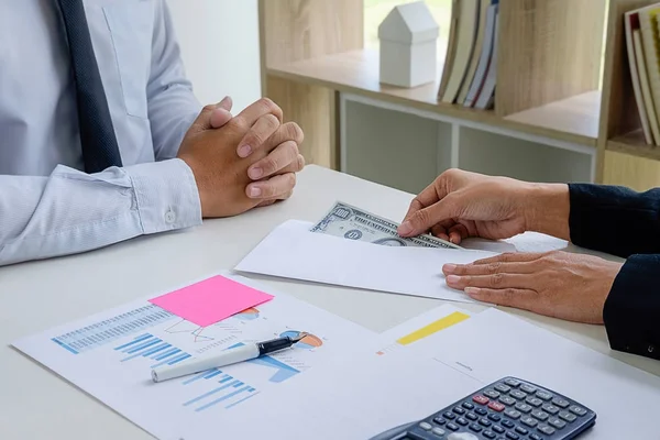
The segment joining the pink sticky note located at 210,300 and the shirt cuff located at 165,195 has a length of 6.5 inches.
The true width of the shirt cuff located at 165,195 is 2.5 inches.
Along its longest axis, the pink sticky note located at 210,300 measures 3.6 inches.
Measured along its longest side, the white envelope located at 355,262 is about 7.6 inches.
